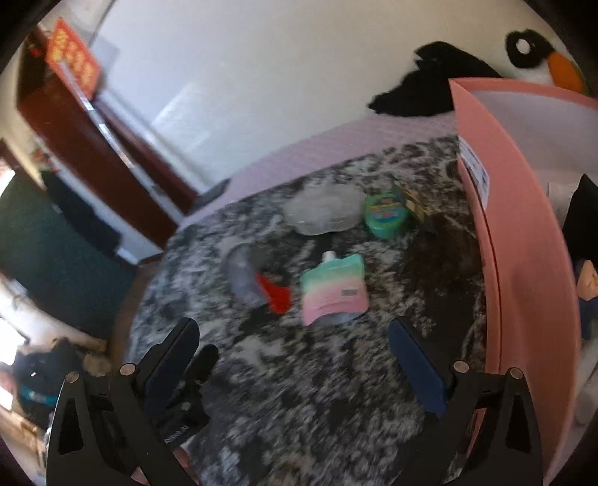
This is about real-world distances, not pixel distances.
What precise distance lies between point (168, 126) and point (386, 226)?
0.840m

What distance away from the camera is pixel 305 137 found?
613 mm

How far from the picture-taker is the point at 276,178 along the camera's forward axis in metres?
0.562

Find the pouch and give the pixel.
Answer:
[335, 290]

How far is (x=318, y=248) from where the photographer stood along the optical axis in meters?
0.331

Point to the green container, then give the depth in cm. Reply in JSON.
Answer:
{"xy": [387, 217], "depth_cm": 26.4}

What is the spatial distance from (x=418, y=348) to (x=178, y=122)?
0.901 meters

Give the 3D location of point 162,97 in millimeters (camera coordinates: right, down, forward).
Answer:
(-465, -547, 570)

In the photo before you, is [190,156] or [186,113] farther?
[190,156]

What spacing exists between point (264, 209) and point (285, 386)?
1.182 ft

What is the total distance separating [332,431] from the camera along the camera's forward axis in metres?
0.169

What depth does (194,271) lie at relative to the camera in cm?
46.7

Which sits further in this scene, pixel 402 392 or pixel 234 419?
pixel 234 419

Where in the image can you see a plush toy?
(542, 56)

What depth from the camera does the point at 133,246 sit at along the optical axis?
5.677 feet

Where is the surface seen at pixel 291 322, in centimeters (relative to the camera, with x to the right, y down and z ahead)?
(-0.4, 8.5, 27.3)

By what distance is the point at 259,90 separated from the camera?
1.709ft

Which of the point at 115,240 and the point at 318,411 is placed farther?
the point at 115,240

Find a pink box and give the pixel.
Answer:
(523, 262)

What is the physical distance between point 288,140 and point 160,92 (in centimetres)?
51.2

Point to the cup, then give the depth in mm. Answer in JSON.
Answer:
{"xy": [243, 273], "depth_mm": 292}

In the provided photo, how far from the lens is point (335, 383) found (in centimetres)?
20.2
